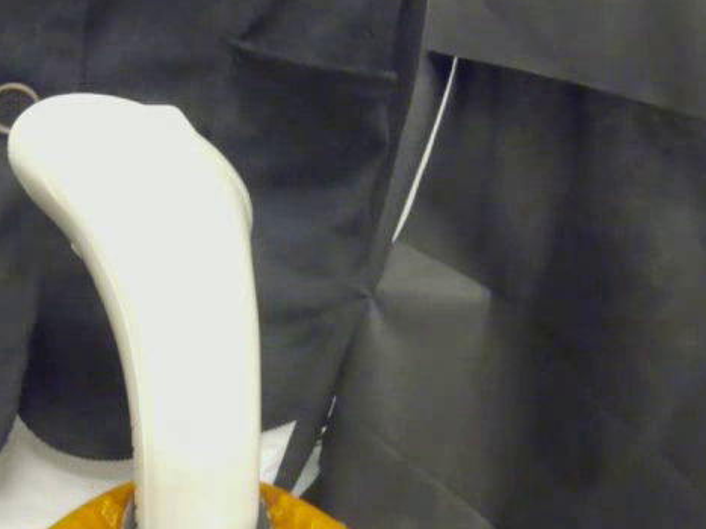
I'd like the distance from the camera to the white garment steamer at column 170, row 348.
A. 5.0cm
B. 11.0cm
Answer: B
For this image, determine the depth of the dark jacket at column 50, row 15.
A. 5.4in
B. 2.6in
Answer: A
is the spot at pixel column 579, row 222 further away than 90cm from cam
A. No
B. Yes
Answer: A
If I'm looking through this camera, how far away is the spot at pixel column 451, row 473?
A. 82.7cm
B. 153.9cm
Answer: A
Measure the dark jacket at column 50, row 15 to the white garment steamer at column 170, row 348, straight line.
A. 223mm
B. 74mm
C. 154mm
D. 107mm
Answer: C
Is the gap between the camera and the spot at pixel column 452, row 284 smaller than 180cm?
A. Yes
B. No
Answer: A
